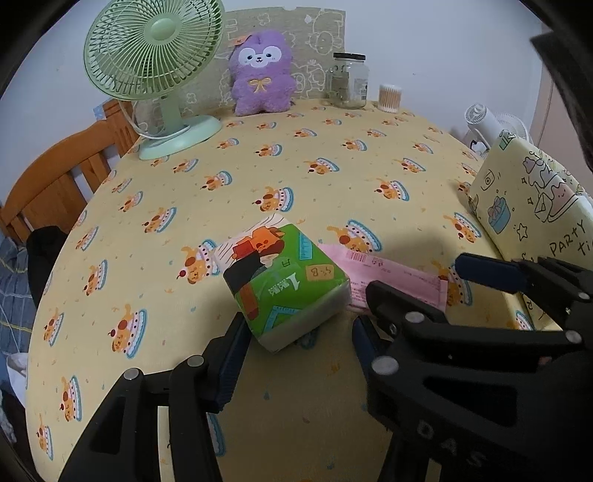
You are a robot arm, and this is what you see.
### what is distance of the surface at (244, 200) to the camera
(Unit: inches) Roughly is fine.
8

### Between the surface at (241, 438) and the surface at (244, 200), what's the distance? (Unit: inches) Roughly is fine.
7

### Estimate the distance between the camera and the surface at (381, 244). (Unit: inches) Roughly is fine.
6

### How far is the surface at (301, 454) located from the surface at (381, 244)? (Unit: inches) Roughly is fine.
6

